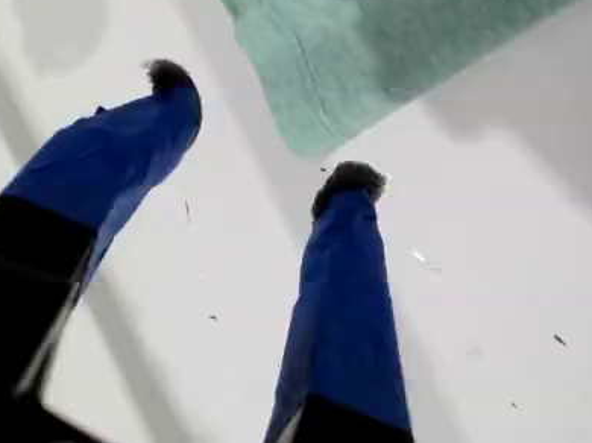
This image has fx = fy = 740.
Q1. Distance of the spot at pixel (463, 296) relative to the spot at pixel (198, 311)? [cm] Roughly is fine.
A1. I'd say 13cm.

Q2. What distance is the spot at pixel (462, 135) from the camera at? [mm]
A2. Approximately 207mm.

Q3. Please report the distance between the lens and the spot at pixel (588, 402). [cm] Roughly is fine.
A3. Somewhere near 22cm.

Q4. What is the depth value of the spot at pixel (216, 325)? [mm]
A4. Close to 320mm.

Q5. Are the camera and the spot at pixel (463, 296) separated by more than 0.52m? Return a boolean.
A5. false

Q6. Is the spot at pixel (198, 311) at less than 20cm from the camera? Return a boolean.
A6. false

